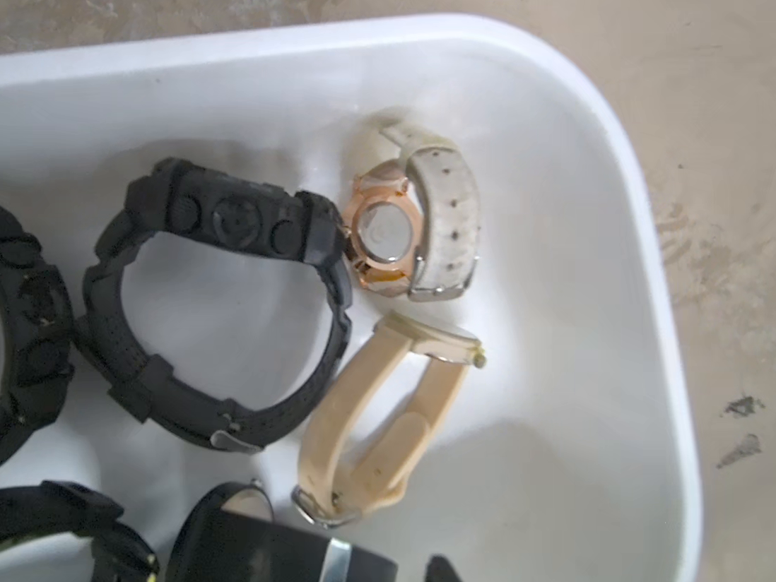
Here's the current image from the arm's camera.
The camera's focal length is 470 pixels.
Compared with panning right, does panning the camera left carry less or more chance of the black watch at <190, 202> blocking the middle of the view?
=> more
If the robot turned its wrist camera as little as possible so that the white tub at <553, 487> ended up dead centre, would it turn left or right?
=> right
